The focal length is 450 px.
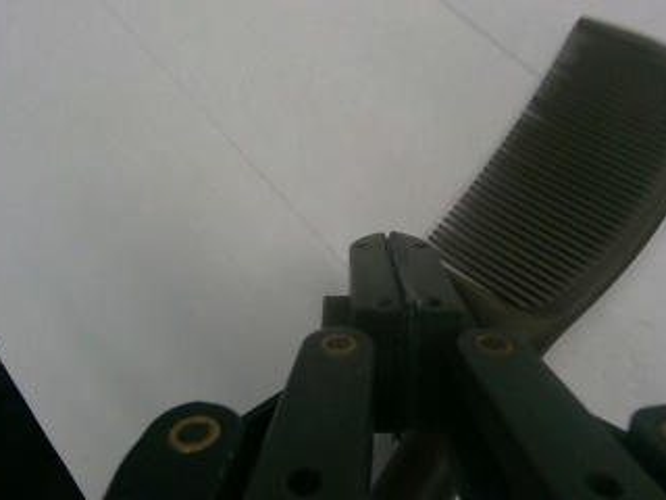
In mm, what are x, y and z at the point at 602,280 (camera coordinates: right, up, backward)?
(77, -9, -126)

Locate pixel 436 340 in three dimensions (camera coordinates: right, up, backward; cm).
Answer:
(1.8, -1.5, -7.7)

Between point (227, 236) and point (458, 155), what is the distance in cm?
8.2

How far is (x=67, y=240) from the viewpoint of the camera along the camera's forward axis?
0.540 ft

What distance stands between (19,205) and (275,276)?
10.3 centimetres

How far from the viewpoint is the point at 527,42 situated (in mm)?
155

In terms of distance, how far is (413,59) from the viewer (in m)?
0.160

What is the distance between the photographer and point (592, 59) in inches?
5.81

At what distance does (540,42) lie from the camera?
154mm

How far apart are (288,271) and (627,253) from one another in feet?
0.335

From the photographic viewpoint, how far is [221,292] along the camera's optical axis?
5.95 inches

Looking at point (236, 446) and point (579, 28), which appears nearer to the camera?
point (236, 446)

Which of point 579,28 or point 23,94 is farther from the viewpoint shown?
point 23,94

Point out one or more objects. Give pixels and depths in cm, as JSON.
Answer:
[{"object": "dark plastic comb", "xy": [573, 165], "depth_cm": 13.8}]

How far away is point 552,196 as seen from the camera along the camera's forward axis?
0.136 metres

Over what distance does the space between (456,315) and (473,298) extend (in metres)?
0.058

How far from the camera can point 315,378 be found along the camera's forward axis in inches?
2.49

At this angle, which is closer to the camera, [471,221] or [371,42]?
[471,221]
